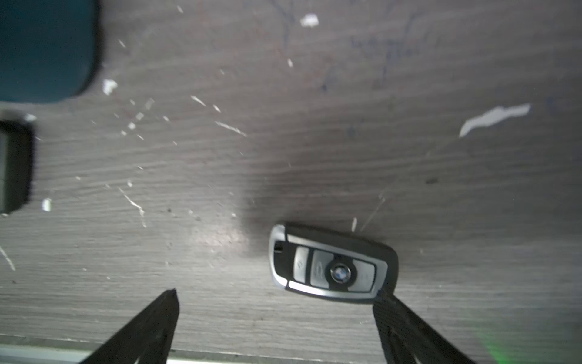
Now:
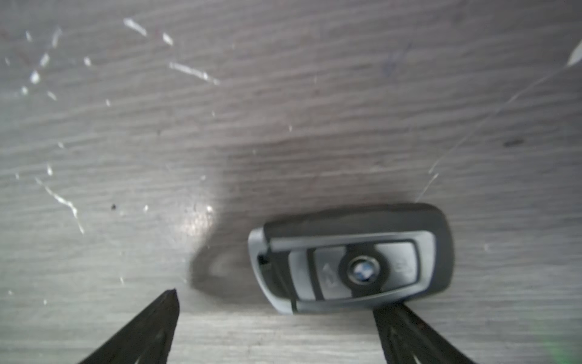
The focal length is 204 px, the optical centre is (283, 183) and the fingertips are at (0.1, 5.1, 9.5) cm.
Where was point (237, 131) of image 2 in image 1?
[255, 165]
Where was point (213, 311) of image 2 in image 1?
[230, 291]
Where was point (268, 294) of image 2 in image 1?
[274, 272]
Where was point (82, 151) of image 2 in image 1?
[153, 172]
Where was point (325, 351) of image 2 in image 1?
[311, 327]
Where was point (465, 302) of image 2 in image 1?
[410, 292]
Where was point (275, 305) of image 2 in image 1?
[277, 280]
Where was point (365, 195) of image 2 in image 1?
[337, 211]
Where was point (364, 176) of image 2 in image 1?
[336, 197]
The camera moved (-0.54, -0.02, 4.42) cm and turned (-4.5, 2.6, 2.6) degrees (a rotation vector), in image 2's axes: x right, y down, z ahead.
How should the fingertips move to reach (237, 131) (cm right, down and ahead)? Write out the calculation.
Same point in image 1: (255, 165)
Lens distortion: small, but non-square pixels can throw off triangulation
Estimated depth ≈ 8.3 cm
Right of the camera = (x - centre x) · depth / focal length = (237 - 283) · 8.3 / 204 = -1.9 cm
Down from the camera = (y - centre y) · depth / focal length = (131 - 183) · 8.3 / 204 = -2.1 cm
From the fingertips = (right, down, depth) - fingertips = (-1.9, -2.1, 8.3) - (0.1, 5.1, 9.5) = (-2.0, -7.2, -1.2) cm
Would closing now pinch that exact spot? no
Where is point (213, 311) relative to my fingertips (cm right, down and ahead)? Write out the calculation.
Same point in image 1: (230, 291)
Lens distortion: small
Without the rotation = (230, 291) rotated by (4.5, -2.6, -2.6) degrees = (227, 275)
Parallax in y = 275 - 311 = -36 px
Pixels from centre = 275 - 183 = 92 px
Depth = (focal length · move down - pixels from centre · move ahead) / parallax = (204 · (-0.02) - 92 · 4.42) / (-36) = (-4.08 - 406.64) / (-36) = -410.72 / (-36) = 11.4 cm
Right of the camera ≈ -3.9 cm
Down from the camera ≈ 6.7 cm
From the fingertips = (right, down, depth) - fingertips = (-3.9, 6.7, 11.4) - (0.1, 5.1, 9.5) = (-4.0, 1.6, 1.9) cm
Would closing now pinch that exact spot? no
